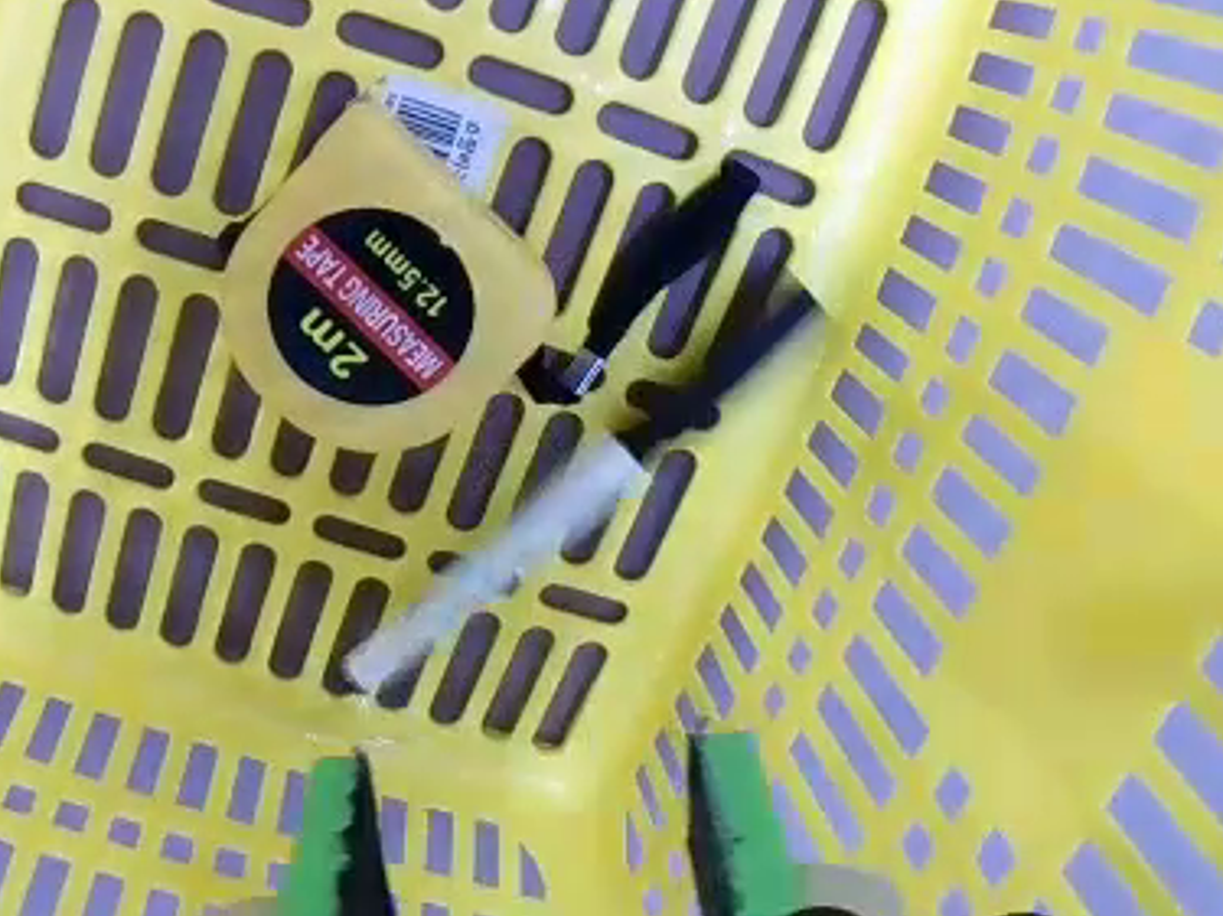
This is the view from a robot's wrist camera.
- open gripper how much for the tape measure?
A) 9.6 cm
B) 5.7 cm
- B
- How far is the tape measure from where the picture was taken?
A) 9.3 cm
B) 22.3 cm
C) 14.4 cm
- B
